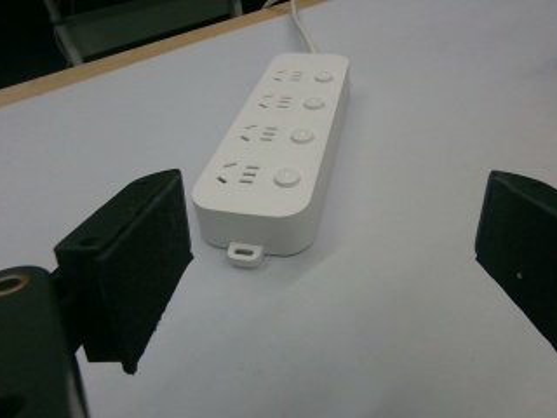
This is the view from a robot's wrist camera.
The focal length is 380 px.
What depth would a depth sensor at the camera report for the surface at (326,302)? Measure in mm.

190

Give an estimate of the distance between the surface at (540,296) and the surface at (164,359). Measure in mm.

157

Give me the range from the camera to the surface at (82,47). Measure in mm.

1540

